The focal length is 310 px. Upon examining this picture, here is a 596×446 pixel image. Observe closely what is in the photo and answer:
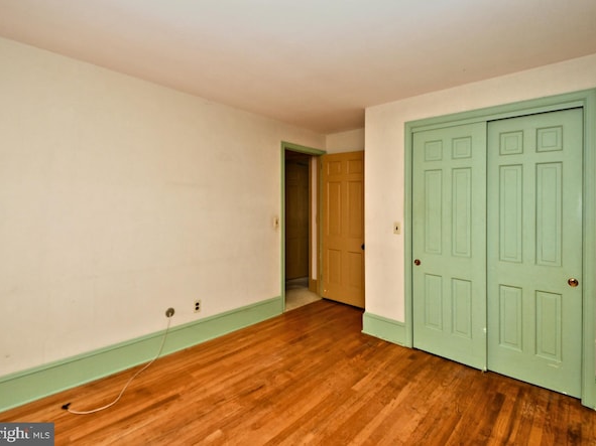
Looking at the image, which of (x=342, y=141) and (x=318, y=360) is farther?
(x=342, y=141)

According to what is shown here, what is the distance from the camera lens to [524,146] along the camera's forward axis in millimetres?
2439

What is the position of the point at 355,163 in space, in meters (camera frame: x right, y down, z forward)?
(0.79, -0.81, 4.20)

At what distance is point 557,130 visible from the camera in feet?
7.54

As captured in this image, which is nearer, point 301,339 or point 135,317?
point 135,317

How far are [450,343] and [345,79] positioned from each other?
258 centimetres

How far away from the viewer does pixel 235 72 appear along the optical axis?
2.52 metres

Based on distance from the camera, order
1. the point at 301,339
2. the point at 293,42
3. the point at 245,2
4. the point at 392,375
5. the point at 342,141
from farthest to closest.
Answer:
the point at 342,141 → the point at 301,339 → the point at 392,375 → the point at 293,42 → the point at 245,2

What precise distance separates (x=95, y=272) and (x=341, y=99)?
2.71m

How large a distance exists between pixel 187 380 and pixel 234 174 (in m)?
2.08

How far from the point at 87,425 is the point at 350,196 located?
3.51 m

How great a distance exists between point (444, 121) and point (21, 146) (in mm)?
3349

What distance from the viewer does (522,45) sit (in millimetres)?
2028

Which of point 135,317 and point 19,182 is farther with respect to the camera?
point 135,317

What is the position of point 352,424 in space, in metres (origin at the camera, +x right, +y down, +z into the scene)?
(0.36, 1.31, 1.99)

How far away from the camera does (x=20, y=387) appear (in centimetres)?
218

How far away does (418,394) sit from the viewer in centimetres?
231

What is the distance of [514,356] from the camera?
2.51 meters

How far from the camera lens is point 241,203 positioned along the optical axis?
3584 millimetres

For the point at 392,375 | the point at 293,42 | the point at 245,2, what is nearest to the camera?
the point at 245,2

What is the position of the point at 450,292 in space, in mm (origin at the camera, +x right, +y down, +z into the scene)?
(1430, 653, 2854)

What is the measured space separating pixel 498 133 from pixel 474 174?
1.25 feet

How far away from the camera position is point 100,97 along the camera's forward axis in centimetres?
250
